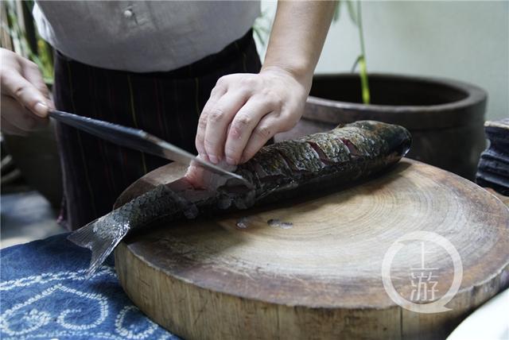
I want to know how far the striped apron is from the camera. [inches] roughly 51.6 inches
Find the distance between the kitchen knife and the camera. [inches] roughly 34.6 inches
Which is the closer of the two, point (289,175) or point (406,286)? point (406,286)
Tell me how far it is between the kitchen knife at (137,140) and the striped apron at (133,110). [inches] roughly 17.4 inches
What's the as-the-crow-flies distance from point (229,93) to point (289,175) in inches? roughly 5.8 inches
How much distance separates the camera from point (229,93) in inches? roughly 40.5 inches
please estimate depth for point (499,218)
[inches] roughly 40.0 inches
